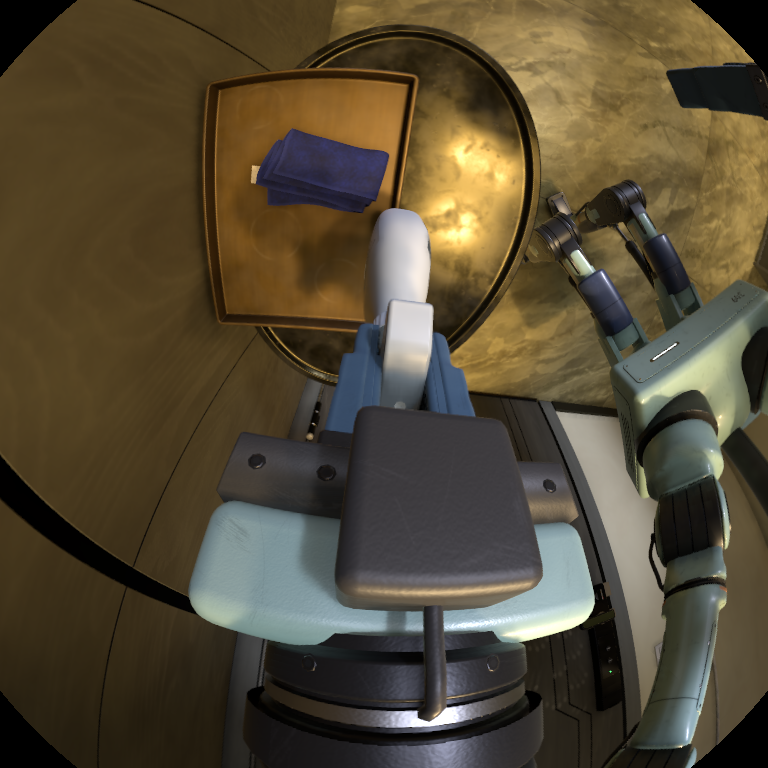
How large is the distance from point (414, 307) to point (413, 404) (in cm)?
4.1

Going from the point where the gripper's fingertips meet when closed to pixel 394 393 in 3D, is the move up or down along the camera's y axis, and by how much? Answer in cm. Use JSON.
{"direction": "down", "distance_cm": 2.2}

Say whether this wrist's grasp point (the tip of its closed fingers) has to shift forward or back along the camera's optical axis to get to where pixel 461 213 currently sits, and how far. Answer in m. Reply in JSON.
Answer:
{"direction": "forward", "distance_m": 0.174}

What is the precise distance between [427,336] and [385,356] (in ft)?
0.061

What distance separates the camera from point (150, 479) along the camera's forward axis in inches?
10.49

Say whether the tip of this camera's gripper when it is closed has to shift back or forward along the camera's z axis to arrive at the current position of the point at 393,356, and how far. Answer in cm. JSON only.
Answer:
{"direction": "back", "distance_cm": 4.1}

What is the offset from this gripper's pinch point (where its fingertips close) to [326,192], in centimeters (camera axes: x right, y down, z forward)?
(-7.6, -20.8, 13.8)

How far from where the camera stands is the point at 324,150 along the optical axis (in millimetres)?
265

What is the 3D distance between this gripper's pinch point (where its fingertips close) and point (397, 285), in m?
0.047

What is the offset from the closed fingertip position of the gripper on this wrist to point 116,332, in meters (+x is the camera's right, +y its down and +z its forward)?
(-0.267, -0.032, 0.044)

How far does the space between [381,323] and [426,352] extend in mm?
49

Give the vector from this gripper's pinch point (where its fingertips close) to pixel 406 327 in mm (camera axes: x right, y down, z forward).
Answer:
(1, -4, -41)

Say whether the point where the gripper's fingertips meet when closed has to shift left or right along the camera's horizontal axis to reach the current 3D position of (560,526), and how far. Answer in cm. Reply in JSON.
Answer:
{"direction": "right", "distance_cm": 3.8}

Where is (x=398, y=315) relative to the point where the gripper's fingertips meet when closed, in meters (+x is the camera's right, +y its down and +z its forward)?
(-0.002, -0.010, -0.040)

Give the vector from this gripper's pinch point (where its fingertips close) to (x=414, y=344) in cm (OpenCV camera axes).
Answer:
(0.4, 0.3, -4.2)

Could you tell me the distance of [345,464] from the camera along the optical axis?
0.070 metres

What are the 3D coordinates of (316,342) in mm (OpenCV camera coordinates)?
(-109, -67, 466)

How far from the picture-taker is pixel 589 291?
44.6 centimetres

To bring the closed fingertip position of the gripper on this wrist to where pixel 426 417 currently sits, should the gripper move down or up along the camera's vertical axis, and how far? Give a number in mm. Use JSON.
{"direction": "down", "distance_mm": 24}

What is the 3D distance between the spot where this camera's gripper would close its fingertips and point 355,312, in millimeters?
286
